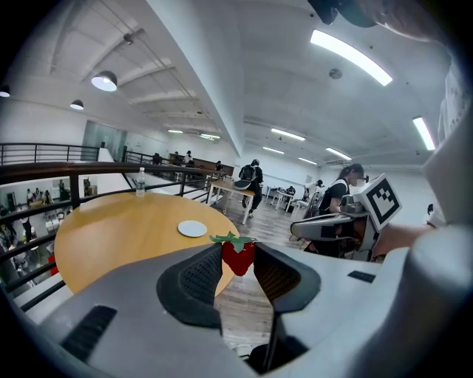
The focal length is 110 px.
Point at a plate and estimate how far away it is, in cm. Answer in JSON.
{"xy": [193, 228], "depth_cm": 57.1}
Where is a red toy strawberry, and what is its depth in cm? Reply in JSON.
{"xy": [238, 256], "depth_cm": 9.6}
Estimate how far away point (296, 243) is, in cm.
215.2
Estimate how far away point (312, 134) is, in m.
4.06
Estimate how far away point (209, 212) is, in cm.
87.4
